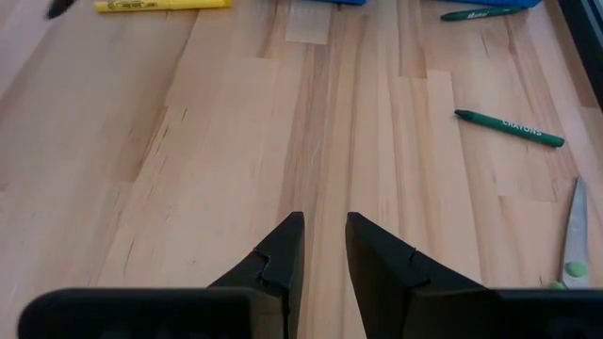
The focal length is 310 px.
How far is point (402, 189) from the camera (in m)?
0.233
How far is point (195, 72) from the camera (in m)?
0.278
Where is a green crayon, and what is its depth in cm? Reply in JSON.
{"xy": [529, 133], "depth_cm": 25.4}
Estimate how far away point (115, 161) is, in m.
0.237
